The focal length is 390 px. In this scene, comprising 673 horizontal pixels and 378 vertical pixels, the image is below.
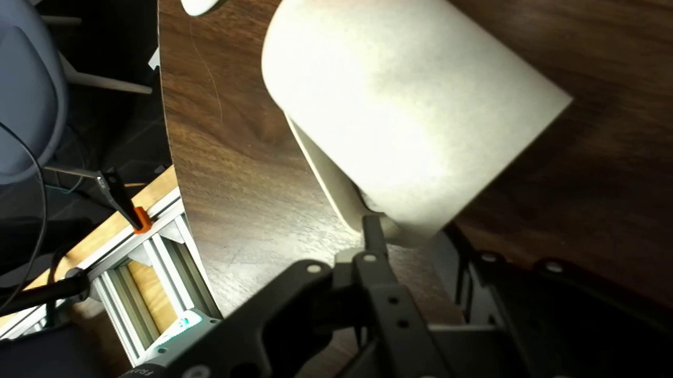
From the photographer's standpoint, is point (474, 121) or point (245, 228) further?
point (245, 228)

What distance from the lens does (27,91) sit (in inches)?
49.06

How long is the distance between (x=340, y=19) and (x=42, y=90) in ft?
4.856

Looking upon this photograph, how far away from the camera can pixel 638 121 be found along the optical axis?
0.548 ft

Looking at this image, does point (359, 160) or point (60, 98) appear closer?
point (359, 160)

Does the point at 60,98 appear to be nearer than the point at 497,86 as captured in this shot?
No

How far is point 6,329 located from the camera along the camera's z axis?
2.059ft

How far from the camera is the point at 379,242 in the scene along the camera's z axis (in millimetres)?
141

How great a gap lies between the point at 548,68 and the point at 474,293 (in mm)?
117

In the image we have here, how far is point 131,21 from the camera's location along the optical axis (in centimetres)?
153.7

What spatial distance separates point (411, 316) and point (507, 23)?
6.10 inches

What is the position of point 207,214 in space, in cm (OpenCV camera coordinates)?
(-8.7, 1.5, 25.5)

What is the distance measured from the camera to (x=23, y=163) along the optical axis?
1.250 meters

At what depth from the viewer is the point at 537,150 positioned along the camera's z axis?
0.597 ft

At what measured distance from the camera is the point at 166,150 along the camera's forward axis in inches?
60.17

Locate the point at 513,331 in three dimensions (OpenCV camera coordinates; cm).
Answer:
(3.9, 3.1, 8.7)

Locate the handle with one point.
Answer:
[326, 178]

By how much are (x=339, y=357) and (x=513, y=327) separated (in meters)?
0.161
